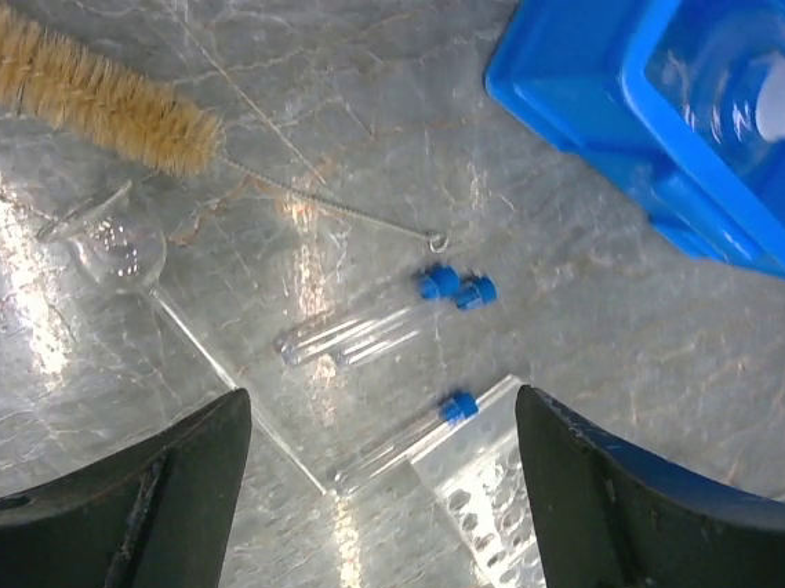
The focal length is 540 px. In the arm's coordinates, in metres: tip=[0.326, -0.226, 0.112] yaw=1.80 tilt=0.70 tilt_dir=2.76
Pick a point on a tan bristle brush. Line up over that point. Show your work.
Tan bristle brush: pixel (32, 69)
Spot straight below the gripper: (284, 310)
Gap right in the image ~ -0.076 m
Gap up in the image ~ 0.090 m
Image right, in the arm's axes = (cos(yaw), sin(yaw)) = (cos(1.80), sin(1.80)) = (-0.227, 0.974)
Image up, in the arm's axes = (-sin(yaw), cos(yaw)) = (-0.974, -0.227)
Move = gap right * image right + gap up * image up = -0.076 * (-0.227, 0.974) + 0.090 * (-0.974, -0.227) = (-0.070, -0.094) m
Target = tip + move = (0.326, -0.226) + (-0.070, -0.094) = (0.256, -0.320) m
Distance to move = sqrt((-0.070)**2 + (-0.094)**2) = 0.117 m
Lined up to begin with (within 0.02 m)? 0.117 >= 0.02, so no
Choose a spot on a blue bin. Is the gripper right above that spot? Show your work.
Blue bin: pixel (569, 65)
Spot straight below the gripper: (284, 310)
Gap right in the image ~ 0.093 m
Gap up in the image ~ 0.094 m
Image right, in the arm's axes = (cos(yaw), sin(yaw)) = (cos(1.80), sin(1.80)) = (-0.227, 0.974)
Image up, in the arm's axes = (-sin(yaw), cos(yaw)) = (-0.974, -0.227)
Move = gap right * image right + gap up * image up = 0.093 * (-0.227, 0.974) + 0.094 * (-0.974, -0.227) = (-0.113, 0.069) m
Target = tip + move = (0.326, -0.226) + (-0.113, 0.069) = (0.213, -0.157) m
Distance to move = sqrt((-0.113)**2 + 0.069**2) = 0.132 m
Lined up (within 0.02 m)? 0.132 >= 0.02, so no
